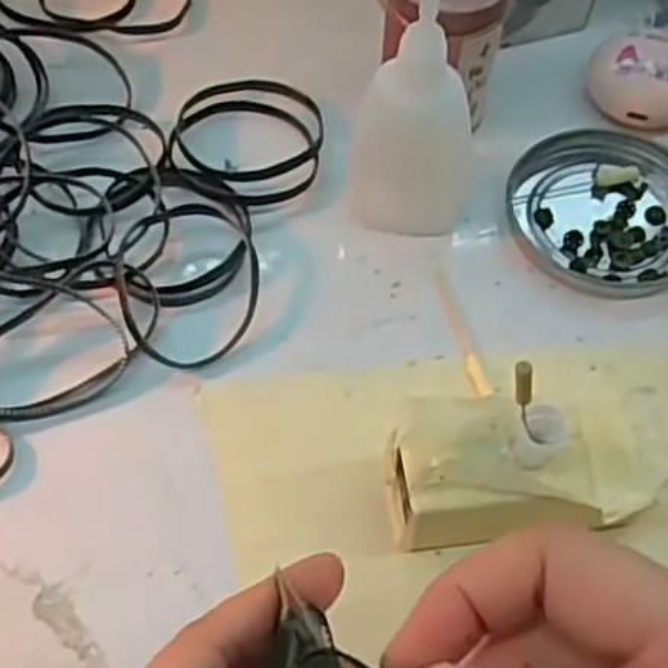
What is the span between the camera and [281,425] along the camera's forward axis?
1.007ft

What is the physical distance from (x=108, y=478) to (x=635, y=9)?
0.32 metres

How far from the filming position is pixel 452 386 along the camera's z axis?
1.028ft

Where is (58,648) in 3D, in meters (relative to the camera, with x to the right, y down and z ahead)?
(-0.083, 0.095, 0.260)

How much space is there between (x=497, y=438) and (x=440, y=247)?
0.11 metres

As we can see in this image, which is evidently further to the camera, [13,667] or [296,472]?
[296,472]

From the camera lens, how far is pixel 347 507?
0.29 metres

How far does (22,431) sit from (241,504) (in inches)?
3.14

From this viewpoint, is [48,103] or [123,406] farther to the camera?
[48,103]

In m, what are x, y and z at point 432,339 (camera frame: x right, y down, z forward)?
(0.036, 0.002, 0.327)

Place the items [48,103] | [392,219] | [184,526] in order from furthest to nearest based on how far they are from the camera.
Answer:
[48,103] → [392,219] → [184,526]

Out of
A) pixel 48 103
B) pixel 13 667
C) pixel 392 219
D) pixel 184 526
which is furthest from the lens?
pixel 48 103

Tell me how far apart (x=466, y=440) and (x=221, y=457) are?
85 millimetres

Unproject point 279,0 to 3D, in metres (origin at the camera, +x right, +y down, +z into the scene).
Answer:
(-0.026, -0.156, 0.437)

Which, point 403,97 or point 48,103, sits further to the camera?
point 48,103

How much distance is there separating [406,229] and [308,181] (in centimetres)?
5.0

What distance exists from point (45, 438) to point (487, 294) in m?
0.17

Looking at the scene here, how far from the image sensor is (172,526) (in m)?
0.28

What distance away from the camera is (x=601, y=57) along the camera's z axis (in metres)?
0.39

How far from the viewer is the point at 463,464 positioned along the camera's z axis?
26.0 centimetres

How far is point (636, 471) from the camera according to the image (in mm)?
260

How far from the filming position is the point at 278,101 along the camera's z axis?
1.272 feet

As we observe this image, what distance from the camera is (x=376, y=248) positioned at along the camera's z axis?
350 mm
